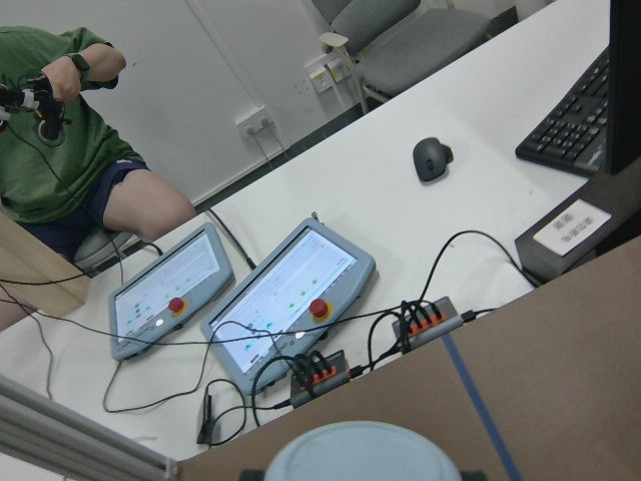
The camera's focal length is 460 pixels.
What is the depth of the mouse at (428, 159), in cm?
88.4
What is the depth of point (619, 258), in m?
0.499
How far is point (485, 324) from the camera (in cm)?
52.3
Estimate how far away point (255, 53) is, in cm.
215.9
